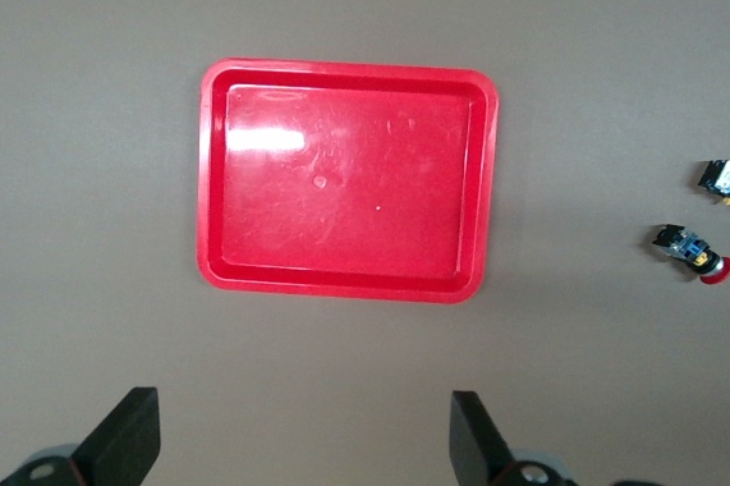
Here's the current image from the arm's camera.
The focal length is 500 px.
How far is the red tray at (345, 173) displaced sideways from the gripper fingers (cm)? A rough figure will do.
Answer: Right 2 cm
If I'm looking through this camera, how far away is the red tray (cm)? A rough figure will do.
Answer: 59 cm
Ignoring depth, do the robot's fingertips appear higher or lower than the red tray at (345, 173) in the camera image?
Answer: Lower
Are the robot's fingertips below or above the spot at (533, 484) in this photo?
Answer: Above
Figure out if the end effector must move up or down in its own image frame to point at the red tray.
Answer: Up
